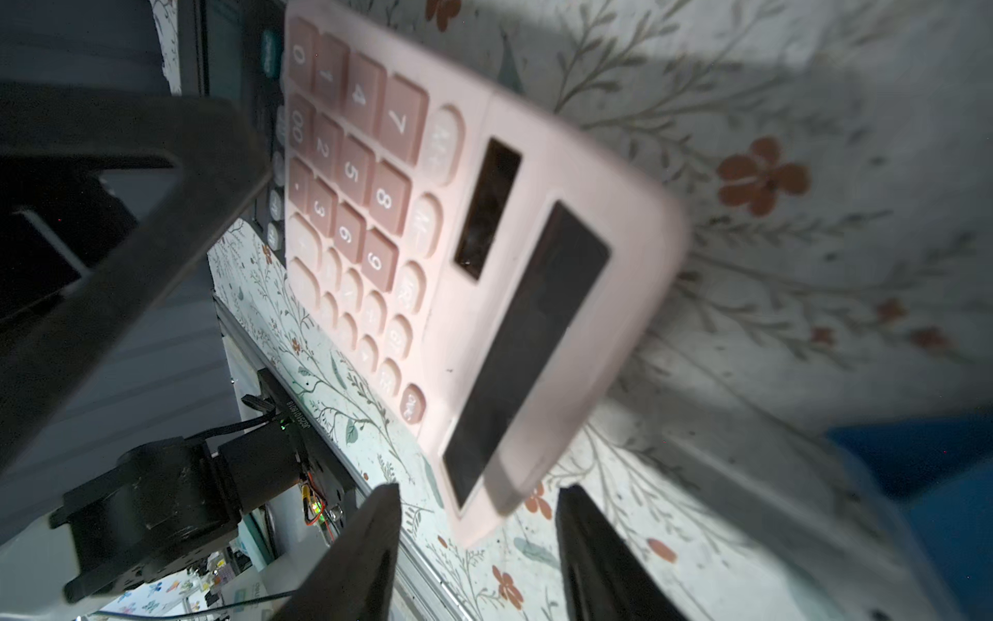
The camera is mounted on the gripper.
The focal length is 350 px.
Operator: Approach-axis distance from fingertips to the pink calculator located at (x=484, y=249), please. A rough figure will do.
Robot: ~2 cm.
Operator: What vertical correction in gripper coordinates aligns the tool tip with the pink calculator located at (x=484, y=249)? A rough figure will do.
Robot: Up: 6 cm.
